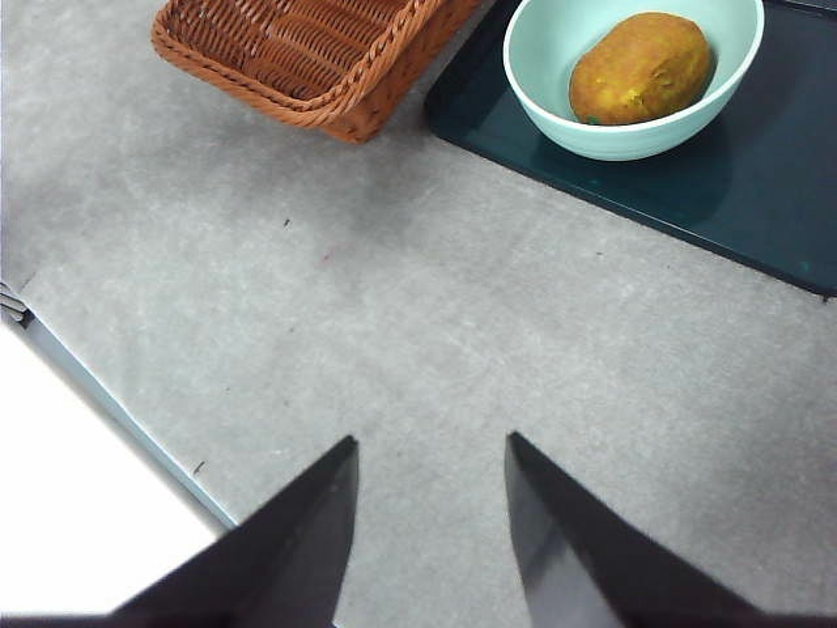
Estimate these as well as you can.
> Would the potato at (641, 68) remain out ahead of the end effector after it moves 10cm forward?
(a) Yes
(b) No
(a) Yes
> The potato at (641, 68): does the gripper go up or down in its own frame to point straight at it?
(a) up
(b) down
(a) up
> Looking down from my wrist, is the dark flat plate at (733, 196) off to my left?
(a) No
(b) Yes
(a) No
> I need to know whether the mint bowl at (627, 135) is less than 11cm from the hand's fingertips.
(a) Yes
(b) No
(b) No
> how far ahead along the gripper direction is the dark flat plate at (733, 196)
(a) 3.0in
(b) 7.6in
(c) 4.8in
(b) 7.6in
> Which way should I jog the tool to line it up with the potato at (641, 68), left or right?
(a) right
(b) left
(a) right
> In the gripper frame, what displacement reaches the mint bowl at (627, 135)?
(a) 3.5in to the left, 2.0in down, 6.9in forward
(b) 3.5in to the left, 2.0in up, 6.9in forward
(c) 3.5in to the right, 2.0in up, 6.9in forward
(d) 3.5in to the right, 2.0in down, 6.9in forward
(c) 3.5in to the right, 2.0in up, 6.9in forward
